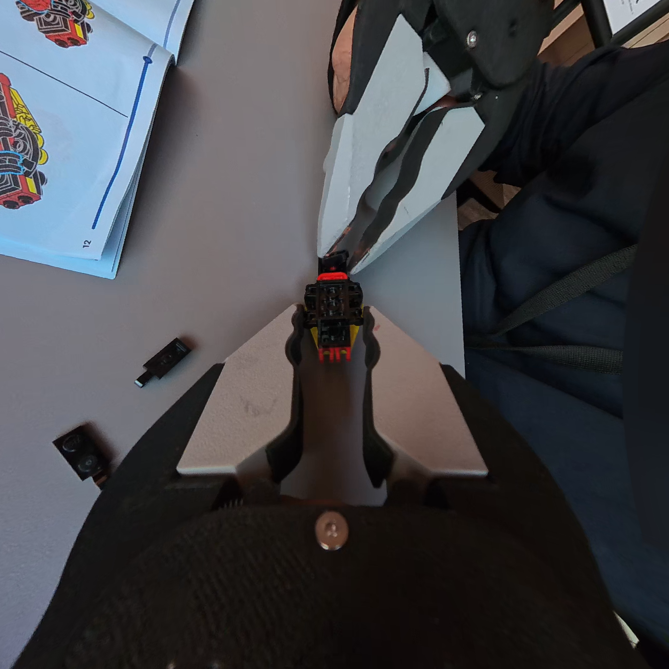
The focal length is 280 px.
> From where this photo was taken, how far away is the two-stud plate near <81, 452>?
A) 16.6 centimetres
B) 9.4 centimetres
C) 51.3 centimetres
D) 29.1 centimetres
B
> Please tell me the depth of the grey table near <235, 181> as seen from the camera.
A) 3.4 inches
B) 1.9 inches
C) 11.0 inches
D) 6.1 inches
D
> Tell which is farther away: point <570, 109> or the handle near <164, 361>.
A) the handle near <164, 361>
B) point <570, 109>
B
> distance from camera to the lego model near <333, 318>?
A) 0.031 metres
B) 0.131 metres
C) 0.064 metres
B
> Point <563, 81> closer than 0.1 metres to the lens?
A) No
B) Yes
A
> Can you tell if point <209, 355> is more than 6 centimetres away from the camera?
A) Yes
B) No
A
